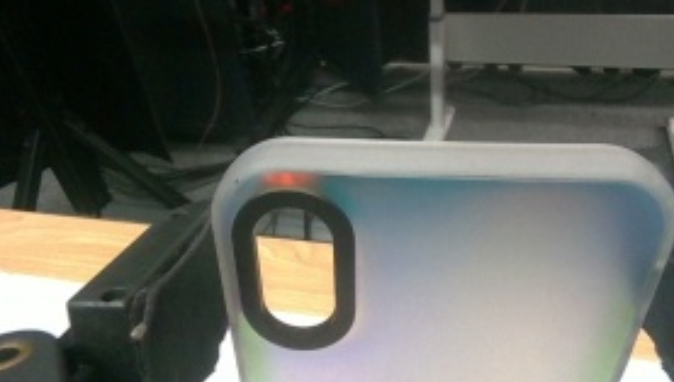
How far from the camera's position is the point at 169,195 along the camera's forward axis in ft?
5.24

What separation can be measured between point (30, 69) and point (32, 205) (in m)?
0.35

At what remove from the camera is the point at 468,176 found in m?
0.07

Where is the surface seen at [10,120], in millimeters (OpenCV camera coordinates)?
(-853, -185, 1460)

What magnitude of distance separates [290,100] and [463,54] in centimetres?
68.1

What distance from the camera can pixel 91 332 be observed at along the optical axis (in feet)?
0.22

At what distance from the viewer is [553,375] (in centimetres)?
8.2

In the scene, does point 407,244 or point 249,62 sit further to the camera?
point 249,62

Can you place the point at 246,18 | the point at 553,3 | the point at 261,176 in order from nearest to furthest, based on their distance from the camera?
1. the point at 261,176
2. the point at 553,3
3. the point at 246,18

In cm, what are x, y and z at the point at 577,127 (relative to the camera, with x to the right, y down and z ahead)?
(80.1, -21.0, 169.6)

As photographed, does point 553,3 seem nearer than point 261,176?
No

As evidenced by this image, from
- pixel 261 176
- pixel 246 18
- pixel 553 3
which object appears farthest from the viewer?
pixel 246 18

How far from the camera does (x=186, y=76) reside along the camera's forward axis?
5.039 ft

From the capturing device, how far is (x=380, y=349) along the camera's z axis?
8.1 cm

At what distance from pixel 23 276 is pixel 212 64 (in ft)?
3.72

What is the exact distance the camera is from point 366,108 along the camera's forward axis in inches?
77.48

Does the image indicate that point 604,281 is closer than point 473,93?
Yes

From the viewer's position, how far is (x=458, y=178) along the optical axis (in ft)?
0.22

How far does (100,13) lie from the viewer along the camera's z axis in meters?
1.35

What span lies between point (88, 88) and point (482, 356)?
161.4 centimetres

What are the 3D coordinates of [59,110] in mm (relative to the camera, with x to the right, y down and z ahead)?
(-737, -214, 1476)

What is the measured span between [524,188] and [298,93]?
6.666 ft

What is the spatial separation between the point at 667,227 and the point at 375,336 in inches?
1.75
